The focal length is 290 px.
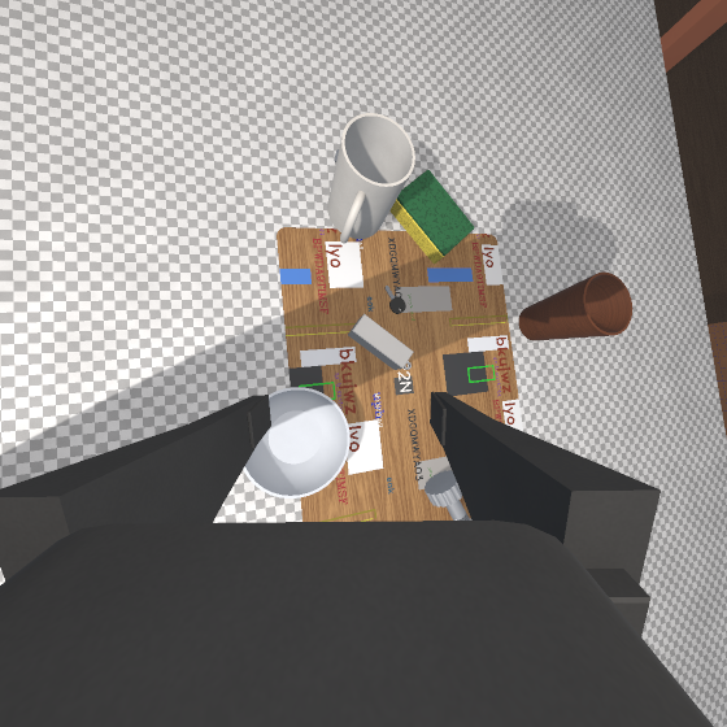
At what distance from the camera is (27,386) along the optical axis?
289mm

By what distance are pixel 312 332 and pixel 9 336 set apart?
0.984 feet

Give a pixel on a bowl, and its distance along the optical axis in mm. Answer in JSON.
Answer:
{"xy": [300, 444], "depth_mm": 347}

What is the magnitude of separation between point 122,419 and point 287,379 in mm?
175

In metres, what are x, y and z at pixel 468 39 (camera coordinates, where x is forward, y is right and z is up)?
(0.469, 0.170, 0.527)

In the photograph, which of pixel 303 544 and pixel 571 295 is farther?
pixel 571 295

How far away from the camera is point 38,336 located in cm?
29.5

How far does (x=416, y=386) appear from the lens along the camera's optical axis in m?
0.40

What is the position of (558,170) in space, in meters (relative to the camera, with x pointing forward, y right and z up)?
(0.496, 0.336, 0.332)

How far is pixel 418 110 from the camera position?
43.4cm

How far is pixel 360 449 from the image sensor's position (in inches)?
14.51

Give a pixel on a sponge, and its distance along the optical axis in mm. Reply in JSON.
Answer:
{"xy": [431, 217], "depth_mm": 385}

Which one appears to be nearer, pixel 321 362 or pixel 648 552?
pixel 321 362

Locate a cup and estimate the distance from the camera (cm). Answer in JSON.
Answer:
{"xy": [573, 313], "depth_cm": 35.3}

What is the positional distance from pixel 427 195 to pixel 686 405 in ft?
1.98

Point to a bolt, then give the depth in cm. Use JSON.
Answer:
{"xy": [445, 495], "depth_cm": 34.4}

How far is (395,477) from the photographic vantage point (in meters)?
0.38

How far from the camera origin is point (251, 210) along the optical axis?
359mm

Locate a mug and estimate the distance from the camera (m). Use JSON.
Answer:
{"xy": [377, 162], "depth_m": 0.352}

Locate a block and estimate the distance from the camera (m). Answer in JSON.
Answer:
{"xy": [381, 343], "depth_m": 0.354}

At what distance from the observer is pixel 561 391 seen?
458mm

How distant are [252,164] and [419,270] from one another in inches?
10.06

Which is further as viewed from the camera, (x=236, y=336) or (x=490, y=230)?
(x=490, y=230)
